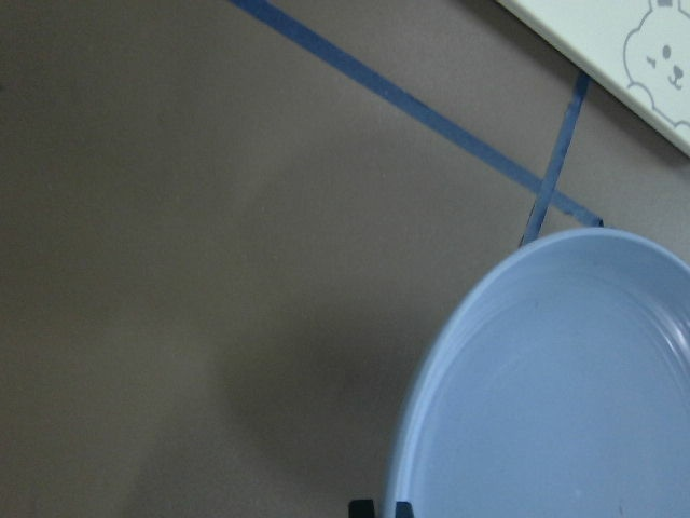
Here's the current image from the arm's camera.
How far away from the viewer does point [582, 398] sit?
8.3 inches.

How far away from the viewer does point [3, 168] sit?
7.3 inches.

How far away from the viewer does point [428, 416] sit?
7.1 inches.

How far away from the viewer does point [549, 173] sit?
11.4 inches.

